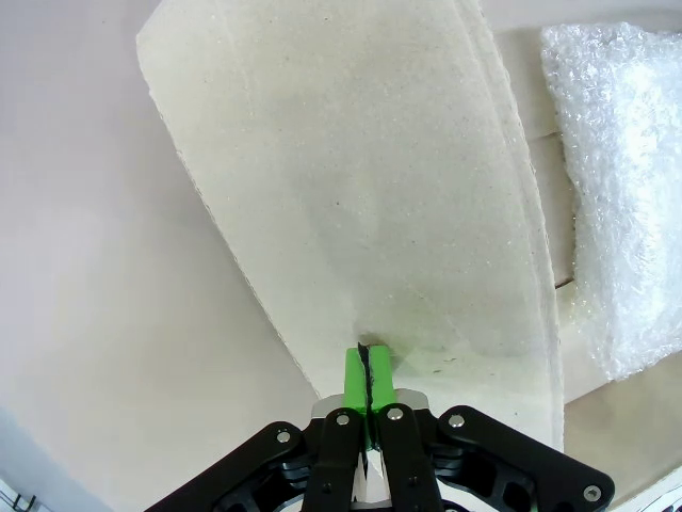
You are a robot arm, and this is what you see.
- the depth at the spot at [372, 148] (cm)?
- 10.8 centimeters
- What's the depth of the spot at [59, 160] in this frame (cm)?
- 18.1 centimeters
- which is deeper the spot at [35, 416] or the spot at [184, 280]
- the spot at [35, 416]
- Estimate the distance from the camera to the spot at [570, 336]. (Unit: cm)
- 23.2 centimeters
- How much distance separates the camera from the spot at [567, 408] (cm)?
- 26.0 centimeters
